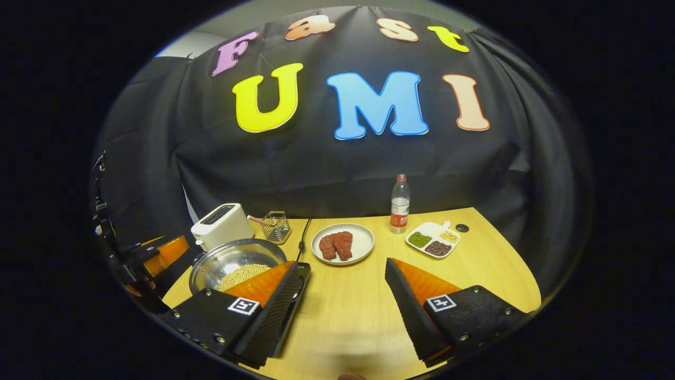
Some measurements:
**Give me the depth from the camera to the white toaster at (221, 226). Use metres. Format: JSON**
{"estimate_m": 0.43}

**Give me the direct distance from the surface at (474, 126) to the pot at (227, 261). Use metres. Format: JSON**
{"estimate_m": 0.99}

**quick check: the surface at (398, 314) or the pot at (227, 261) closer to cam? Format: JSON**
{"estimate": "surface at (398, 314)"}

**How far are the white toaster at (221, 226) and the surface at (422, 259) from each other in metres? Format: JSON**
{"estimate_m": 0.61}

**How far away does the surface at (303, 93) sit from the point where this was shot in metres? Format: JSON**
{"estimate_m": 0.51}

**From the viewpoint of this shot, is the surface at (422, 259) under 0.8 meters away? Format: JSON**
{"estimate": true}

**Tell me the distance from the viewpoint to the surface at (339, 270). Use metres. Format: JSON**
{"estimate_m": 0.43}

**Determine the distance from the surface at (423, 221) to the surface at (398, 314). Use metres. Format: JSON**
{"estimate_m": 0.42}

